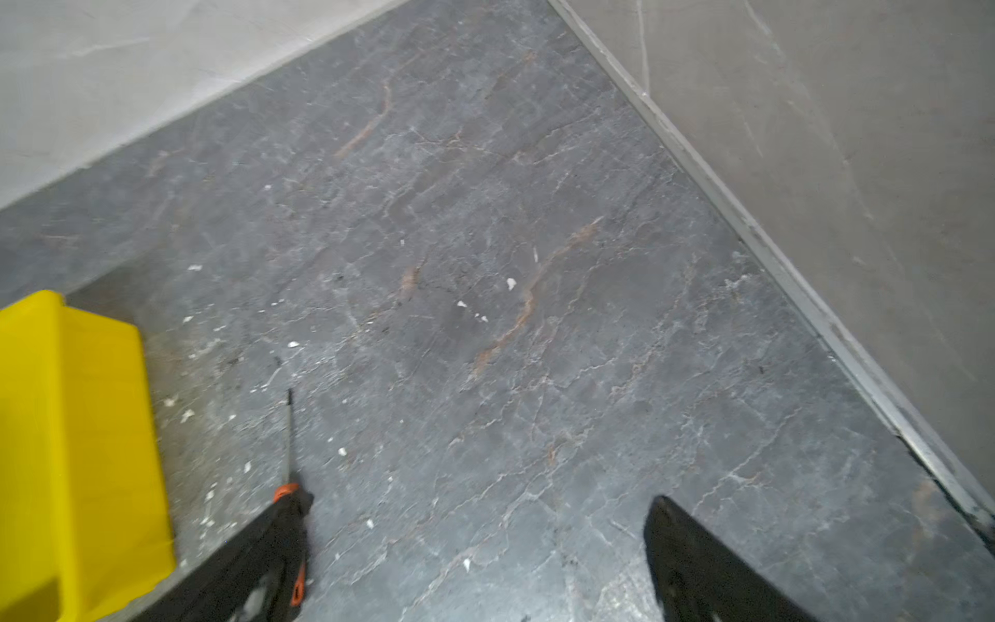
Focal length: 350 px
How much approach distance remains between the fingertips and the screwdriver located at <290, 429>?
6.5 inches from the fingertips.
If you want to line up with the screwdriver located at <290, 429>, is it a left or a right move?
Pretty sure it's left.
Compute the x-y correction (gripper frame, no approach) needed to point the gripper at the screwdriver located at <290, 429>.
Move the gripper 6.2 inches left and 5.3 inches down.
